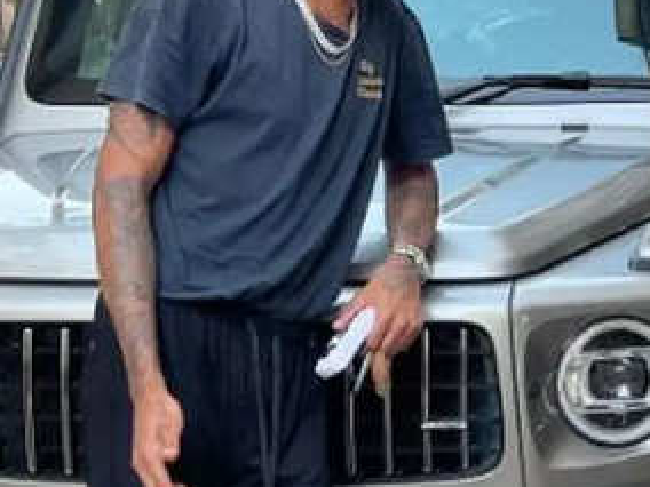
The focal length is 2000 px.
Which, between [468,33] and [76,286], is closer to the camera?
[76,286]

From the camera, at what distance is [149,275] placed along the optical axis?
129 inches

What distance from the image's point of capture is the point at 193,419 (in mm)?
3303

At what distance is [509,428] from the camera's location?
3.39 meters

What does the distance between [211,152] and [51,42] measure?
1.62m

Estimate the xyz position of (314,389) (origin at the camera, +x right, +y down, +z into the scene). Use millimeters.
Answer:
(-17, 246, 3357)

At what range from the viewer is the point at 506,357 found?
3.37 meters

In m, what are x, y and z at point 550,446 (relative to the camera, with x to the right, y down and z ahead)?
(0.39, 0.35, 3.41)

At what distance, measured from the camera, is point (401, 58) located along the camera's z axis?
361cm

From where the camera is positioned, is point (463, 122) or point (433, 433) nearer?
point (433, 433)

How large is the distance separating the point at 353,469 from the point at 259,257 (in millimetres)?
441

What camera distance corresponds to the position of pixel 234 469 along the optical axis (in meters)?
3.34

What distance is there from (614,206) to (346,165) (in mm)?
634

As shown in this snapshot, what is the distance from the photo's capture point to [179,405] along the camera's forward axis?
3274mm

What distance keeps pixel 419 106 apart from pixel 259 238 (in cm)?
49

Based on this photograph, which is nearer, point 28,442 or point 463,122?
point 28,442

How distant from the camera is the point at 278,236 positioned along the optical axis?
332 cm

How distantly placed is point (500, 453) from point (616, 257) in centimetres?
45

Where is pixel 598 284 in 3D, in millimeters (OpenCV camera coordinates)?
(474, 71, 3442)

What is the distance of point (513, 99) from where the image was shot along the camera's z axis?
4.56m

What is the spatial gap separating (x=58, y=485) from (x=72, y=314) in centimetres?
31
